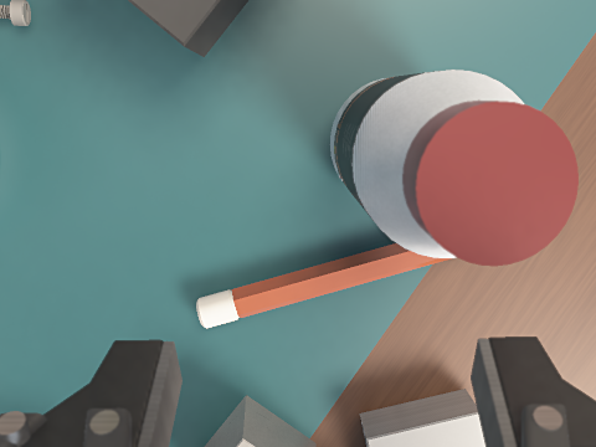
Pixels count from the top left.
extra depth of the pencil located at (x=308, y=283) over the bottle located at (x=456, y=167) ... 101 millimetres
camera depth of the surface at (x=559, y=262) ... 234 millimetres
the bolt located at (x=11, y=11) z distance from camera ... 203 millimetres
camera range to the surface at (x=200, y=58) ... 215 millimetres
